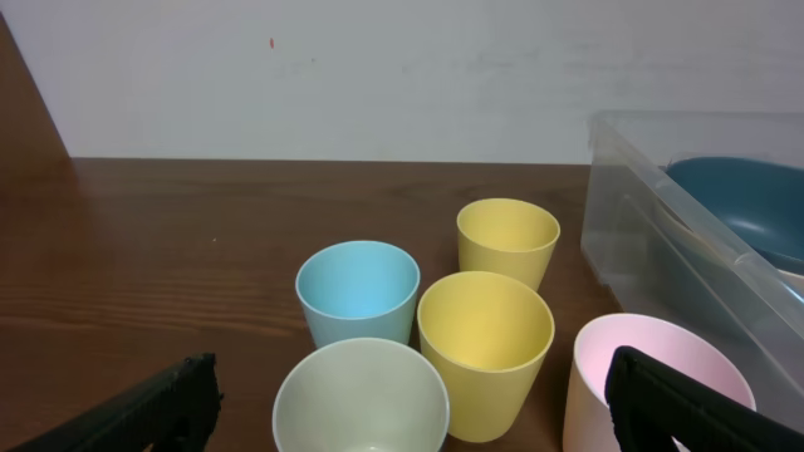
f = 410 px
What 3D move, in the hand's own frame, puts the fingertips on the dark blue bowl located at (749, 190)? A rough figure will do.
It's 32 cm right, 6 cm down and 28 cm forward.
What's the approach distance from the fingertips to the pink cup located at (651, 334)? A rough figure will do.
10 cm from the fingertips.
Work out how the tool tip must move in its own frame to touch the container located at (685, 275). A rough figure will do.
In the end effector's own frame, reaching the container located at (685, 275) takes a move of 17 cm right, 6 cm down and 14 cm forward.
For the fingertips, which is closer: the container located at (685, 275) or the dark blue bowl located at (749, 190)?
The answer is the container.
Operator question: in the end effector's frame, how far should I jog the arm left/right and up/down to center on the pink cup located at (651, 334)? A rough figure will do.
The alignment correction needed for the pink cup located at (651, 334) in the tool frame is 14 cm right and 8 cm down.
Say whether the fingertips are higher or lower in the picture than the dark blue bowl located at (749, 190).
The fingertips are lower in the picture.
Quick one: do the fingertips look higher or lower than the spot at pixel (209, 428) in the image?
In the image, the fingertips appear higher than the spot at pixel (209, 428).
